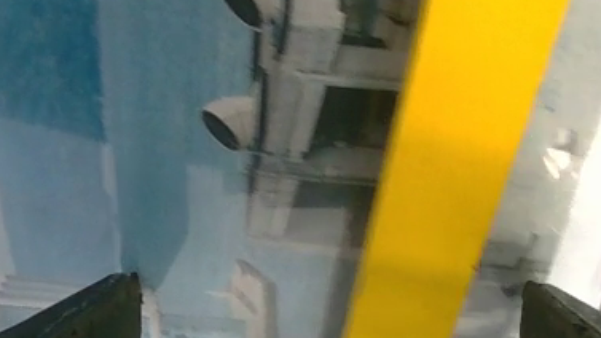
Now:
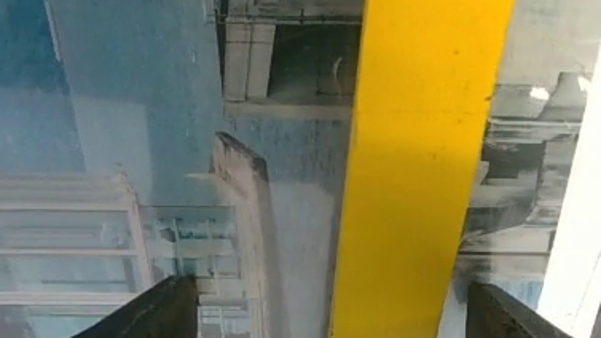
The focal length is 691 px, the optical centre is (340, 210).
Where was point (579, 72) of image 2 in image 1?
[548, 235]
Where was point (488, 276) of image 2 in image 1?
out of view
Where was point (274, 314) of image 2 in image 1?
out of view
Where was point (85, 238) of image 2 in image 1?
hidden
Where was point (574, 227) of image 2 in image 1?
out of view
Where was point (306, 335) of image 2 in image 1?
out of view
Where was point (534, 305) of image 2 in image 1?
out of view
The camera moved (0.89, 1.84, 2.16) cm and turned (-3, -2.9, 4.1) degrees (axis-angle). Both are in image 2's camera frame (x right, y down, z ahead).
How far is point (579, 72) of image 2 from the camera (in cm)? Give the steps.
Match in image 1: (548, 235)
Lens distortion: small
Corrected for the turn = (548, 235) rotated by (3, 2.9, -4.1) degrees = (587, 182)
Parallax in y = 182 − 72 = 110 px
Pixels from centre = 182 − 210 = -28 px
Depth = (focal length × move down − pixels from centre × move ahead) / parallax = (691 × 1.84 − (-28) × 2.16) / 110 = (1271.44 − (-60.48)) / 110 = 1331.92 / 110 = 12.1 cm
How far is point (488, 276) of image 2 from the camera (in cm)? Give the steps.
Match in image 1: out of view, so can't triangulate
Estimated depth ≈ 15.1 cm
